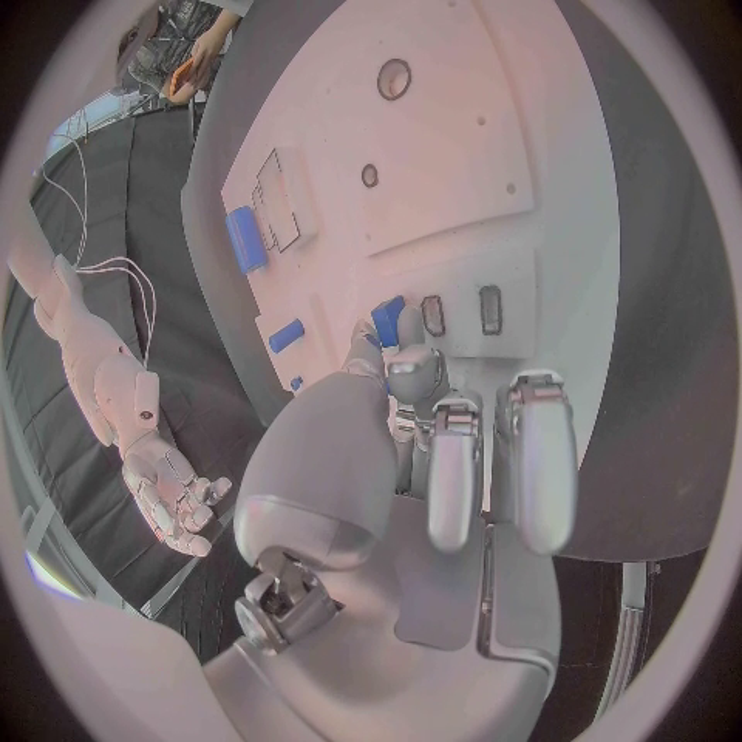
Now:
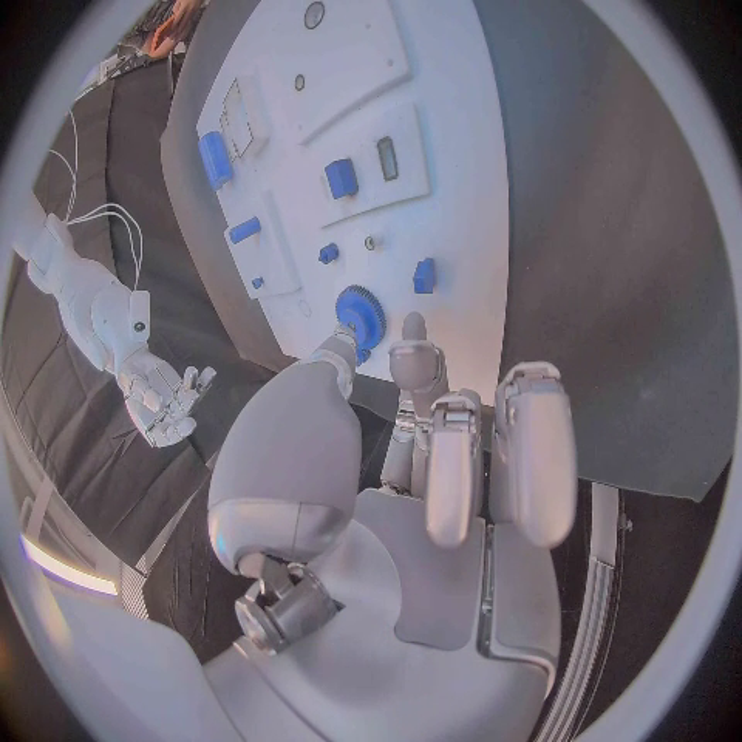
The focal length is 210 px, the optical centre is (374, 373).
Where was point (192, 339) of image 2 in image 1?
[212, 397]
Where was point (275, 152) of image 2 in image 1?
[328, 253]
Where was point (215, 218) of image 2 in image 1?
[243, 297]
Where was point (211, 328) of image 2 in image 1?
[231, 387]
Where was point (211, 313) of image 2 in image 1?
[232, 372]
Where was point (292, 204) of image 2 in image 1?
[349, 320]
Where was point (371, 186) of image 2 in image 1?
[465, 334]
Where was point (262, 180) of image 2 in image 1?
[307, 280]
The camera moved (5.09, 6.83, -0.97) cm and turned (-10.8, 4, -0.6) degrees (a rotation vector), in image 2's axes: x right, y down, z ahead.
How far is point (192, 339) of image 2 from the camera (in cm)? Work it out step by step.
Same point in image 1: (212, 397)
Lens distortion: too large to triangulate
Depth ≈ 83.0 cm
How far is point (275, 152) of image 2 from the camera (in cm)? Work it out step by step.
Same point in image 1: (328, 253)
Lens distortion: too large to triangulate
Depth ≈ 15.5 cm
